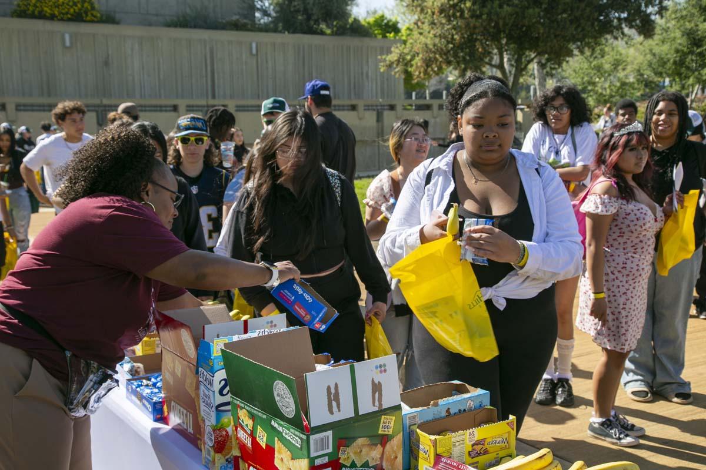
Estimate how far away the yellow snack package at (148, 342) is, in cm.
319.9
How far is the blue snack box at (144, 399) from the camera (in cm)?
266.8
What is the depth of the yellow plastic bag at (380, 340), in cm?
324.6
